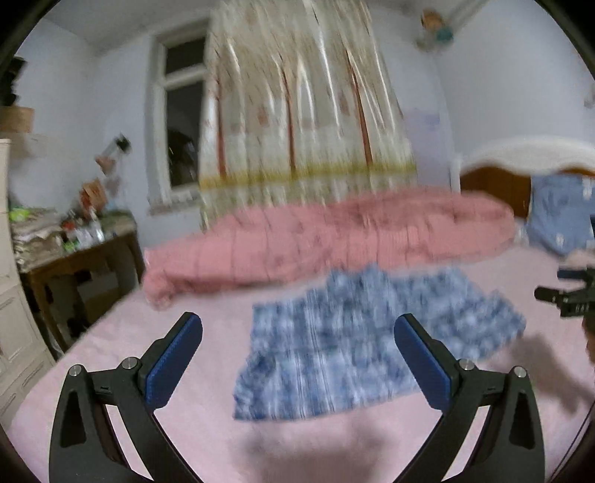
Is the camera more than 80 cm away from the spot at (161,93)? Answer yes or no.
yes

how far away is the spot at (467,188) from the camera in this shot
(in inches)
about 49.0 in

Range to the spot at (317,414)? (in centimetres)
about 26.4 cm

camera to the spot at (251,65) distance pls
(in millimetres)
about 1070 mm

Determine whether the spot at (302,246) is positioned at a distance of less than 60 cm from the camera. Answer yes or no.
no

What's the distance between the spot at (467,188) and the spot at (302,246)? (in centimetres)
about 134.0 cm

